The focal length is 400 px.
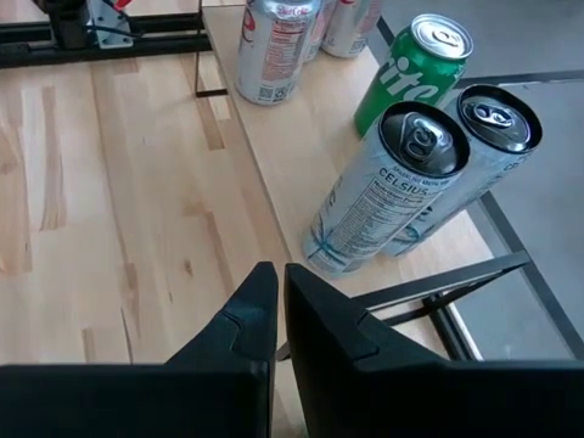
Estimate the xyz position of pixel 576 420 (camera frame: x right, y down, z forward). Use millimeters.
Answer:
(26, 19, 39)

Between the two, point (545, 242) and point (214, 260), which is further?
point (545, 242)

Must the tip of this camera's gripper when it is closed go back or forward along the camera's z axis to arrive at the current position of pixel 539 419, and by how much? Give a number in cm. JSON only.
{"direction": "back", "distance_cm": 7.1}

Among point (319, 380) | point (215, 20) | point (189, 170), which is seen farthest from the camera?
point (189, 170)

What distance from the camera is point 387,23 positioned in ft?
7.244

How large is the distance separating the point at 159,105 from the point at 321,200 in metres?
0.327

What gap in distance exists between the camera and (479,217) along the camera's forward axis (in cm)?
171.9

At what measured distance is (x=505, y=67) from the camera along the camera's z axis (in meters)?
2.258

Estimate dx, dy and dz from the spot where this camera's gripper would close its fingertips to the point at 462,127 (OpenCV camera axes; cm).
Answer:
(10.0, -7.1, 13.2)

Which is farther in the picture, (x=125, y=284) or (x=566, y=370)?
(x=125, y=284)

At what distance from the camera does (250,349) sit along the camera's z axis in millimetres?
61

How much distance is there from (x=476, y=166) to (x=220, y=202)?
1.115ft

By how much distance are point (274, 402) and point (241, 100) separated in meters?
0.321

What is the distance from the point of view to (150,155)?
0.523m

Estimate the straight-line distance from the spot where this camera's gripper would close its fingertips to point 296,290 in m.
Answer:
0.021

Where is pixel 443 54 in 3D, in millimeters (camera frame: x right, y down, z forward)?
(119, -131, 325)

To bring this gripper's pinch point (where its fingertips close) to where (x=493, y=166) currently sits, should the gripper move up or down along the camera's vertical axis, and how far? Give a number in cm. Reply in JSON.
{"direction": "up", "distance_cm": 4.8}

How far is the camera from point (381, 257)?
14.38 inches

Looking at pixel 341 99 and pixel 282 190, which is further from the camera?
pixel 341 99

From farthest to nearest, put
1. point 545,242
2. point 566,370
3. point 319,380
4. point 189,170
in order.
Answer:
point 545,242, point 189,170, point 319,380, point 566,370

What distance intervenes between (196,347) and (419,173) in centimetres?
18.5

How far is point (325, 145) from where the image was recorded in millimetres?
413

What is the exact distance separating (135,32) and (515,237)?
1640mm

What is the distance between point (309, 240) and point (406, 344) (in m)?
0.270

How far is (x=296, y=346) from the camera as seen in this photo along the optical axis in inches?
3.52

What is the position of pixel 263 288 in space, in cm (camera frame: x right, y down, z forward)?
(-0.6, 1.5, 8.5)

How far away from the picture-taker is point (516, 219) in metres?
1.758
